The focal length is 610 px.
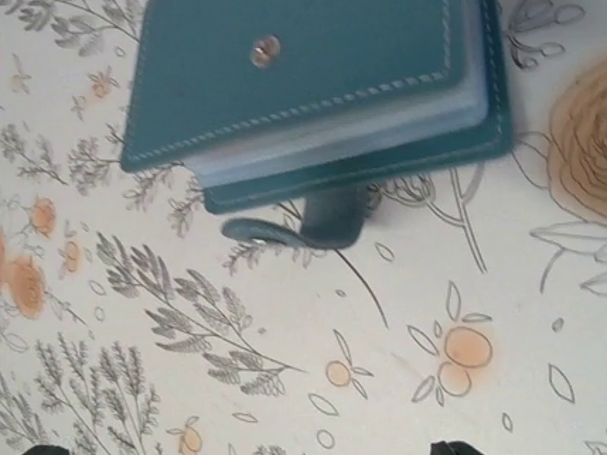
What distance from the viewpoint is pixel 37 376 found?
0.927 ft

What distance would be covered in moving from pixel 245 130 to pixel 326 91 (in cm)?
2.4

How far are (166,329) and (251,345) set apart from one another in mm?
42

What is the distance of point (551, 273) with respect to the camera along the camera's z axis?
0.515 ft

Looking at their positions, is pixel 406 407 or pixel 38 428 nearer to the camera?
pixel 406 407

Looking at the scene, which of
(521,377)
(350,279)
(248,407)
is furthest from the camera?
(248,407)

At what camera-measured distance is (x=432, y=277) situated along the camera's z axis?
17.4 centimetres

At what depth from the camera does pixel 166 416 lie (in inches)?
9.24

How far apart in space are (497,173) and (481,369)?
52 mm

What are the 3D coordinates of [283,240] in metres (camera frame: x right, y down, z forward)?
(-0.007, 0.004, 0.192)

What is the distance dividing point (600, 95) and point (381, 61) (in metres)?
0.053

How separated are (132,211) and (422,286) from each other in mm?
123

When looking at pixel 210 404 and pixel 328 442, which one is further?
pixel 210 404

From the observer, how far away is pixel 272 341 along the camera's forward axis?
205 millimetres

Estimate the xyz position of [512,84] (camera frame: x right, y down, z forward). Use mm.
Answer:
(52, -36, 161)

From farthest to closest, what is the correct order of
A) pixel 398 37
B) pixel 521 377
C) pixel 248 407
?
pixel 248 407
pixel 521 377
pixel 398 37

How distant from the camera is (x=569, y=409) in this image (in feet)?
0.510

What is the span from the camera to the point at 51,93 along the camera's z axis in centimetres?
26.6

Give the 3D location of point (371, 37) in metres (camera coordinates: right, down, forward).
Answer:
(0.015, -0.044, 0.145)

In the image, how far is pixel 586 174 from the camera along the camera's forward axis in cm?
15.2

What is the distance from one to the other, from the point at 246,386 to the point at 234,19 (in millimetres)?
121

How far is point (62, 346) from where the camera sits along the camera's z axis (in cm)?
27.0

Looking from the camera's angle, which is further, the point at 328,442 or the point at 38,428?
the point at 38,428
